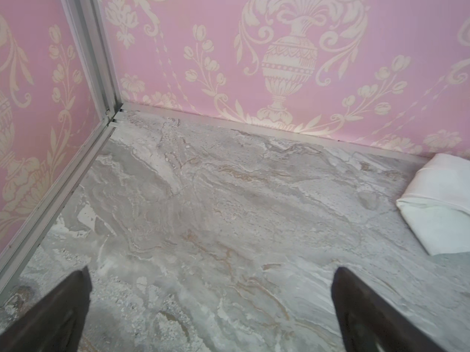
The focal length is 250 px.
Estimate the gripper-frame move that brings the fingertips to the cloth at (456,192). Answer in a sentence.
Go 0.353 meters right, 0.134 meters down and 0.220 meters forward.
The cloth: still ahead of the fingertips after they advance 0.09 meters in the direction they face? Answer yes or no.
yes
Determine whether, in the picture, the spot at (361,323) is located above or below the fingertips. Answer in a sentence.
In the picture, the spot at (361,323) is below the fingertips.
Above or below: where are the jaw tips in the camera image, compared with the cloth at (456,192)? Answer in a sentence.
In the camera image, the jaw tips are below the cloth at (456,192).
